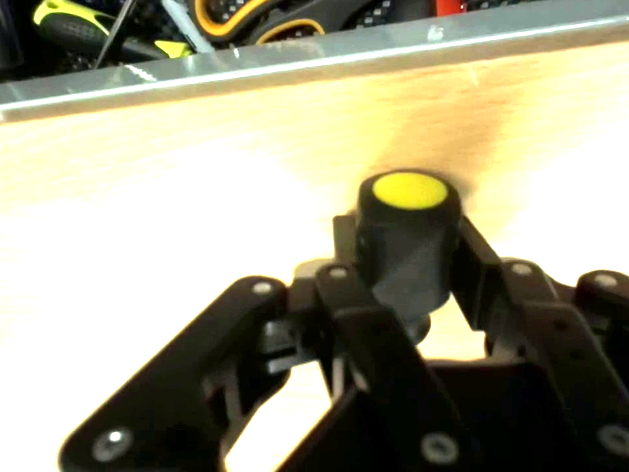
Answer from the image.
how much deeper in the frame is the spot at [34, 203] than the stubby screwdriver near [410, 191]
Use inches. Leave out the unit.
2.1

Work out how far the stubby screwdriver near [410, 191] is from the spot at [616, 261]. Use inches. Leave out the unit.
3.6

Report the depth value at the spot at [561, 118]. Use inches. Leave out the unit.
6.1

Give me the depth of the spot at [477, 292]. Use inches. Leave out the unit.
5.4

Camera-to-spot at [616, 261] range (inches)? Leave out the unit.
7.0

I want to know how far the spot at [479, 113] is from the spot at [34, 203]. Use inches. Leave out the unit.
7.1

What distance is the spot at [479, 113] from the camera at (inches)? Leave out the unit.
6.2

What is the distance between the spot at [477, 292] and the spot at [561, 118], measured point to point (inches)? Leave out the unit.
2.7

